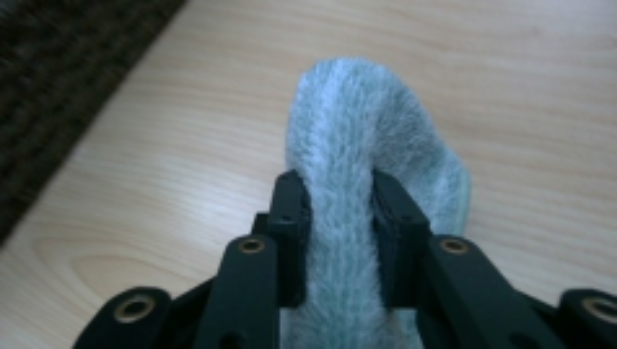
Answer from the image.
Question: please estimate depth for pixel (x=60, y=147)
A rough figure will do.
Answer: 19 cm

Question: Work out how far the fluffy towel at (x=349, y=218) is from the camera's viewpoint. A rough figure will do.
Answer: 8 cm

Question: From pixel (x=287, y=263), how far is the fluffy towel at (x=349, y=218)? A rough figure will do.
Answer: 2 cm

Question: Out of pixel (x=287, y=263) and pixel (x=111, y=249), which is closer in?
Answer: Pixel (x=287, y=263)

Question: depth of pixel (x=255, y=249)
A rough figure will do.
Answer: 7 cm

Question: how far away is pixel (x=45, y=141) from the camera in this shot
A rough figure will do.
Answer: 18 cm

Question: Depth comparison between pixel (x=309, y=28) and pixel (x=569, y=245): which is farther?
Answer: Pixel (x=309, y=28)

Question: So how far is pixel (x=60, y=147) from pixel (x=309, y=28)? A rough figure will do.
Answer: 18 cm

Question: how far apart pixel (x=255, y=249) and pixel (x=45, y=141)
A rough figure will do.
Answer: 18 cm

